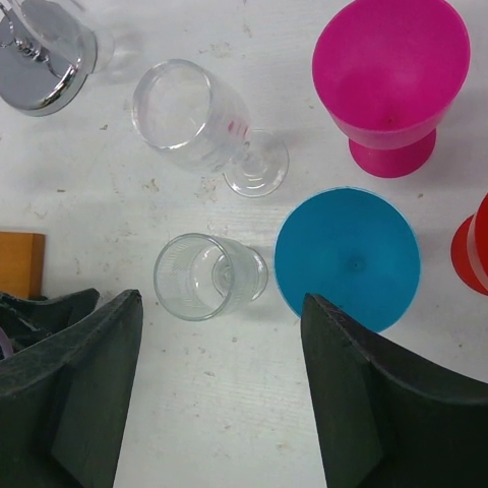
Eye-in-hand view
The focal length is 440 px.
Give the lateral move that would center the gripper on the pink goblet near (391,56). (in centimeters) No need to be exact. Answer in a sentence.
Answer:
The horizontal offset in the image from the tool tip to the pink goblet near (391,56) is 10 centimeters right.
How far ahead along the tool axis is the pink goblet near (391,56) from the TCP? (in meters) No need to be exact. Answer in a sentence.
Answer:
Moving straight along its axis, the tool tip reaches the level of the pink goblet near (391,56) after 0.17 meters.
